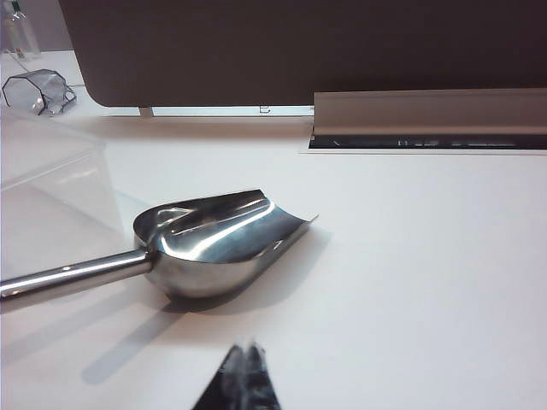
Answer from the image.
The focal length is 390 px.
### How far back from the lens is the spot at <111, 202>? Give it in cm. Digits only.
39.2

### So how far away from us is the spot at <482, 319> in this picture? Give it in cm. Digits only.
28.7

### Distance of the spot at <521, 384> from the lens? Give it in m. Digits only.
0.240

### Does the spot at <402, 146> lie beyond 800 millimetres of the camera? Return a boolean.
false

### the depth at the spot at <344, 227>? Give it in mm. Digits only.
397

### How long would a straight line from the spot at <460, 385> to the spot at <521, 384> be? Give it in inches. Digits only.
1.5

